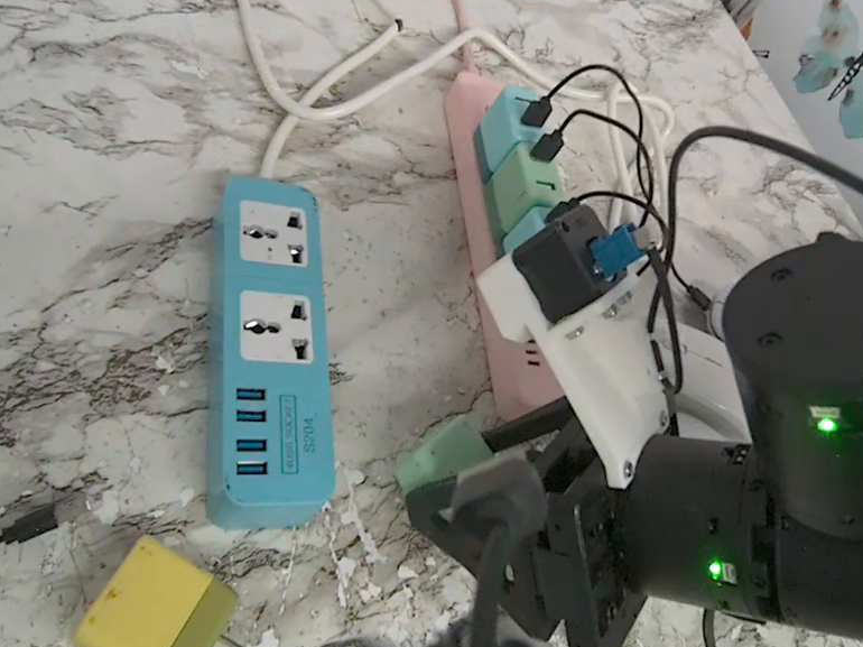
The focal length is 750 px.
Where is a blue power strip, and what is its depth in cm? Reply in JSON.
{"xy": [271, 422], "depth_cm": 33.1}
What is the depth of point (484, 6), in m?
0.618
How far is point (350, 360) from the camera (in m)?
0.399
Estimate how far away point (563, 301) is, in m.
0.283
